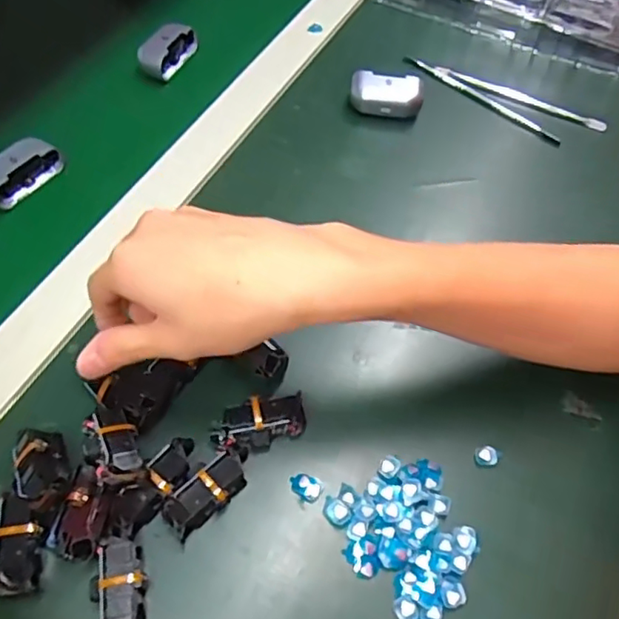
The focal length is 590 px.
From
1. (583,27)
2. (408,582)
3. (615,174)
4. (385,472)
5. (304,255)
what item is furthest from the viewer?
(583,27)

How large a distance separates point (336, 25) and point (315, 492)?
0.439m

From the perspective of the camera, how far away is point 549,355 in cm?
32.1

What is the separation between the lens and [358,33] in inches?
21.97

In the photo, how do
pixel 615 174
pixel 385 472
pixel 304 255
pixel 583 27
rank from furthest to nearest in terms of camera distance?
1. pixel 583 27
2. pixel 615 174
3. pixel 385 472
4. pixel 304 255

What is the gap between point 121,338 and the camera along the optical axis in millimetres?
291

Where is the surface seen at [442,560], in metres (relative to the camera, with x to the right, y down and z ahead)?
(0.069, 0.131, 0.307)

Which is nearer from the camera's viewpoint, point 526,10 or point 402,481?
point 402,481

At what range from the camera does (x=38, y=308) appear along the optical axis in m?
0.386

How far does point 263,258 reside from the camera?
259mm

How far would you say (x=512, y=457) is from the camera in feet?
1.199

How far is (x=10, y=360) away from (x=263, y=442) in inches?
6.68

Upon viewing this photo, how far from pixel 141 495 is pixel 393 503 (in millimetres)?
133

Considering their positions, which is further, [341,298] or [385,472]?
[385,472]

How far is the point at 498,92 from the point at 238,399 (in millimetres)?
361

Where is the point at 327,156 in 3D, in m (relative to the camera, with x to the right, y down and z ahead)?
(0.014, -0.121, 0.467)

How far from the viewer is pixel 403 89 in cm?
48.3

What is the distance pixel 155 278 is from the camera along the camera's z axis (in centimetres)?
26.4

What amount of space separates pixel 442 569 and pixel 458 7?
51.4 cm

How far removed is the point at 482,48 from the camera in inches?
22.30

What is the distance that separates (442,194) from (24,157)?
311mm

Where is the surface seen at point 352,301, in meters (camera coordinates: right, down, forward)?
(0.019, -0.003, 0.264)
